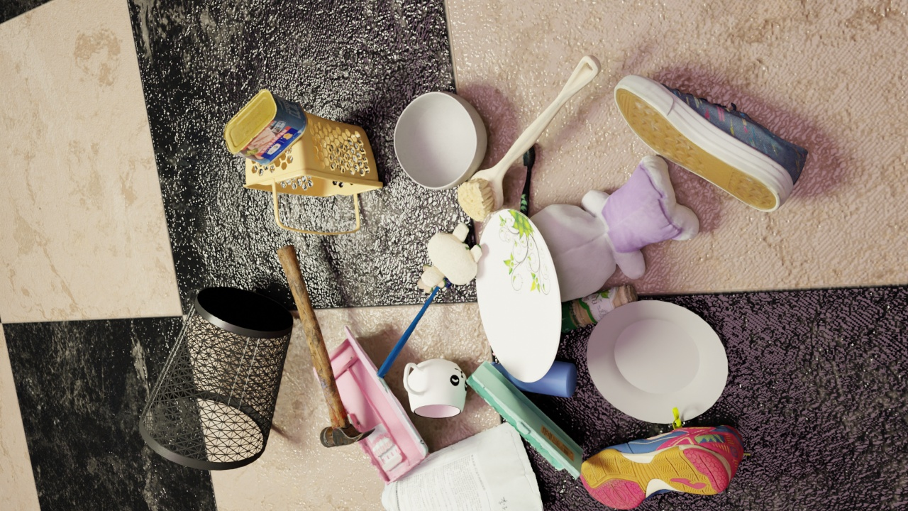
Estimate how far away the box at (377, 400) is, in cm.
103.7
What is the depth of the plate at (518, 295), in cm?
86.8
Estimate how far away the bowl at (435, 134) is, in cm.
92.1
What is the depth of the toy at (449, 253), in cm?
95.4
